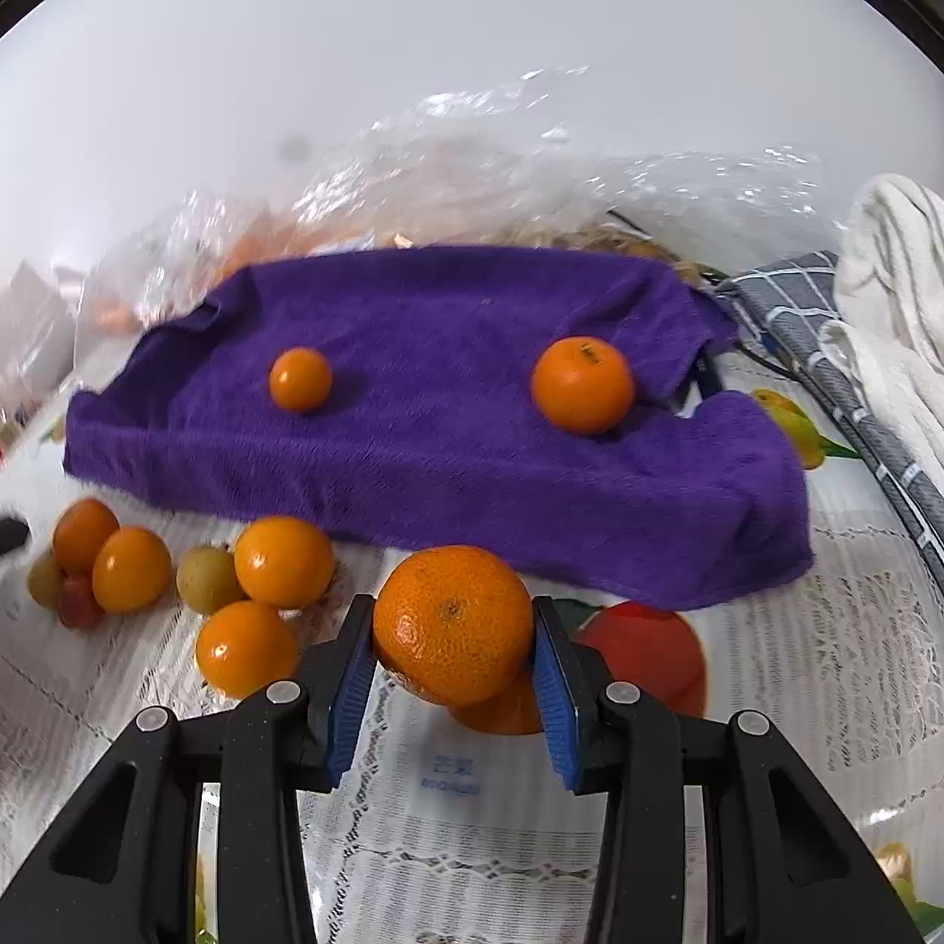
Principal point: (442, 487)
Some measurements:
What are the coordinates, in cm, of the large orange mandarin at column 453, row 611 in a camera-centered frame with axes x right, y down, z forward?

(0.0, 2.6, 9.8)

